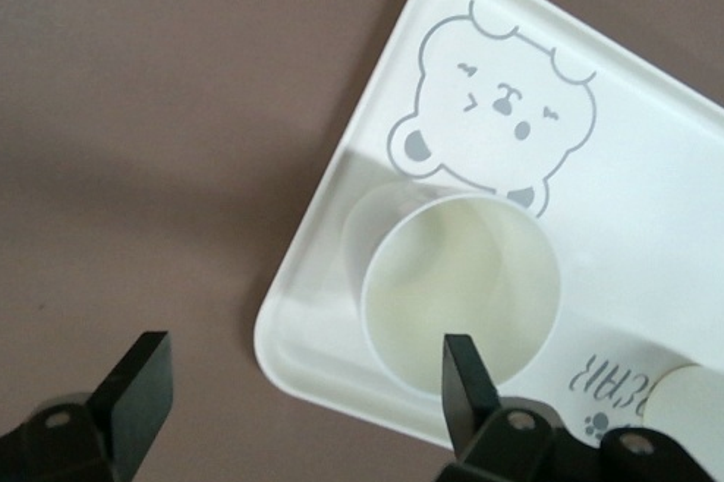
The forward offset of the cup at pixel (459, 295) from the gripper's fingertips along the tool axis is ten centimetres.
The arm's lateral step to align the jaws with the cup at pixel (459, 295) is six centimetres right.
